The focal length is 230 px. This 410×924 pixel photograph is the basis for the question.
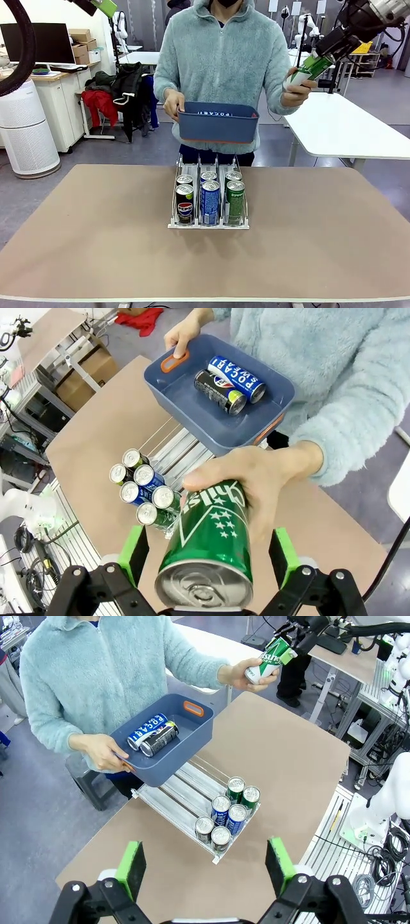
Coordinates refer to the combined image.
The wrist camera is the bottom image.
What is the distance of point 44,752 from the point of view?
2.055m

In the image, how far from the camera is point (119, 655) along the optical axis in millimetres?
564

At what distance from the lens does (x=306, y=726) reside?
991mm

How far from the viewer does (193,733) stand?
59.3 cm

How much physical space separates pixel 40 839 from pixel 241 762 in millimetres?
1784

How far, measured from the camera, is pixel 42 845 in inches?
59.73

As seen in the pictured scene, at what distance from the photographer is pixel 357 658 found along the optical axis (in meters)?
1.452

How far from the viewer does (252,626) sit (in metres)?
3.461

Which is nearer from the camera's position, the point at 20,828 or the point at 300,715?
the point at 20,828

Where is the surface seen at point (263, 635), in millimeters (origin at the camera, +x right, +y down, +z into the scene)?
(952, -2255, 3294)

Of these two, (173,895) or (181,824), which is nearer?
(173,895)

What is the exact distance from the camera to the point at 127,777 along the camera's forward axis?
0.964 metres

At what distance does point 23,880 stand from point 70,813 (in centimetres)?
76.2

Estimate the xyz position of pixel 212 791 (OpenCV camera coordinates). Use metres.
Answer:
(0.022, 0.069, 0.807)

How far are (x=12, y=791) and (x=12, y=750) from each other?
66.2 cm

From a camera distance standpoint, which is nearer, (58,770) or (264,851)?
(264,851)

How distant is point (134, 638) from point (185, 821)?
592 millimetres
